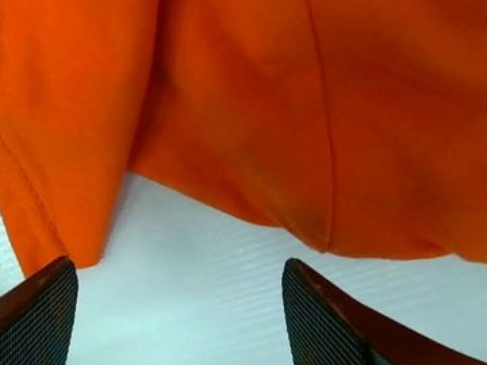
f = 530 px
Prompt: State the distance between the gripper fingertips and the orange fabric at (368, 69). Answer in inches. Just the number.
Response: 2.9

